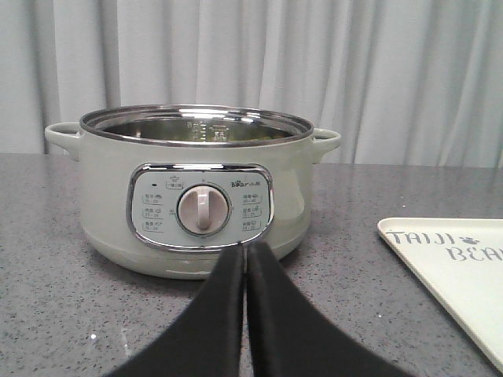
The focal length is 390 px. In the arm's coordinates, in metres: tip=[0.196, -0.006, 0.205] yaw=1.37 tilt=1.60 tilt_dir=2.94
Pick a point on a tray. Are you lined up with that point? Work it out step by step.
Tray: pixel (454, 254)
Where the gripper would land, going straight down: below the picture
Error right in the picture ≈ 0.243 m
Error up in the picture ≈ 0.258 m
Picture right, in the arm's axes = (cos(yaw), sin(yaw)) = (cos(1.37), sin(1.37)) = (0.199, 0.980)
Picture up, in the arm's axes = (-sin(yaw), cos(yaw)) = (-0.980, 0.199)
Move = error right × picture right + error up × picture up = 0.243 × (0.199, 0.980) + 0.258 × (-0.980, 0.199) = (-0.204, 0.289) m
Target = tip + move = (0.196, -0.006) + (-0.204, 0.289) = (-0.008, 0.283) m
Length of the move = √((-0.204)² + 0.289²) = 0.354 m
Lined up (within 0.02 m)? 0.354 ≥ 0.02, so no
